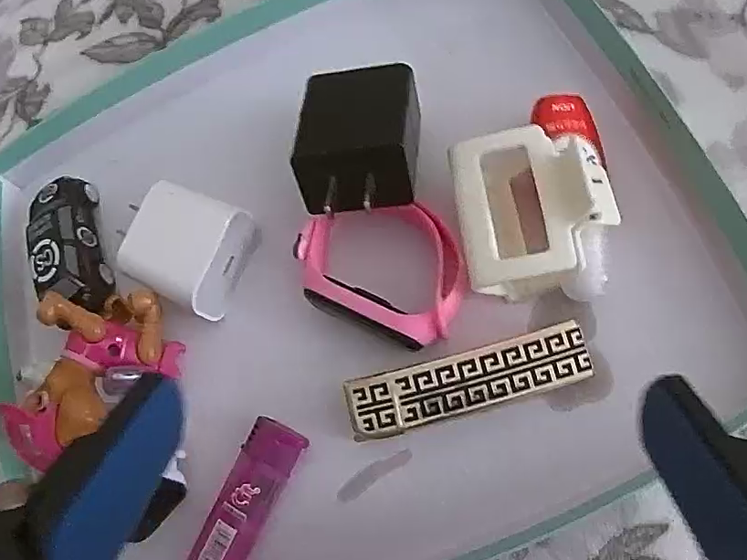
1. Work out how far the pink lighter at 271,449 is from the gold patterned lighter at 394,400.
5cm
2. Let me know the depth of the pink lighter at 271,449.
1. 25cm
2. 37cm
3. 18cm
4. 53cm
3
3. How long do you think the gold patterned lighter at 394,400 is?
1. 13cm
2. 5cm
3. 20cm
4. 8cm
4
